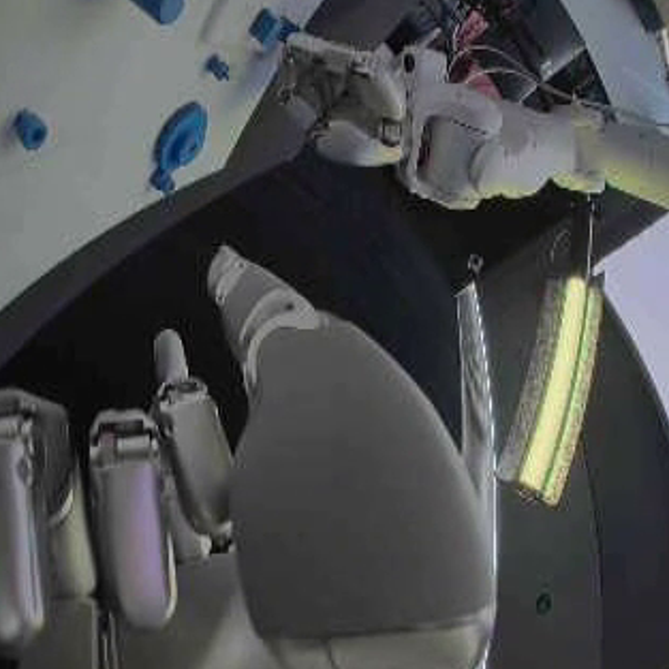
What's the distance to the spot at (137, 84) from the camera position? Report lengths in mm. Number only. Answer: 138
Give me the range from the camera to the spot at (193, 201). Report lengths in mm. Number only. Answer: 392
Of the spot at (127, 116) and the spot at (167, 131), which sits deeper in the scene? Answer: spot at (167, 131)
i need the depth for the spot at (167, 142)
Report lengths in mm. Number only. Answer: 206
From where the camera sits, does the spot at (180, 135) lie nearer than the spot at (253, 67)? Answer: Yes.
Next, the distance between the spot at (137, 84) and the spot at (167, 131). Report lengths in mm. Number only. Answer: 65
